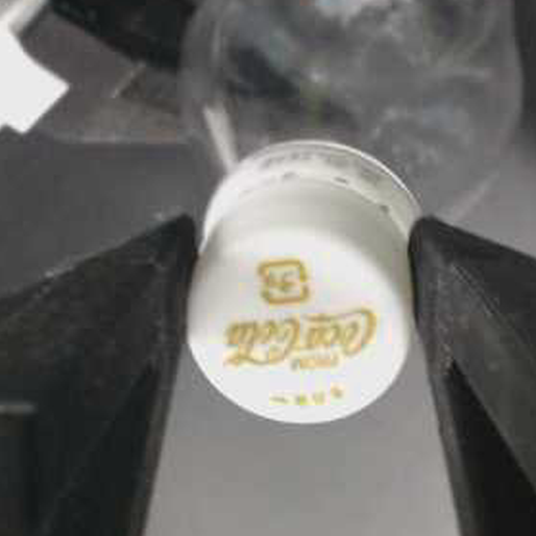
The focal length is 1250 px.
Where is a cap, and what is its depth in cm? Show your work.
Pixel: (302, 319)
Opposite edges: (295, 422), (309, 142)
Apparent span = √((309 - 295)² + (422 - 142)²) = 280 px
True span ≈ 3.9 cm
Depth = focal length · true span / apparent span = 1250 · 3.9 / 280 = 17.4 cm
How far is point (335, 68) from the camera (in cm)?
21.4
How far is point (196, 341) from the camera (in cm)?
16.4
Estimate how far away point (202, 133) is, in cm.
22.7
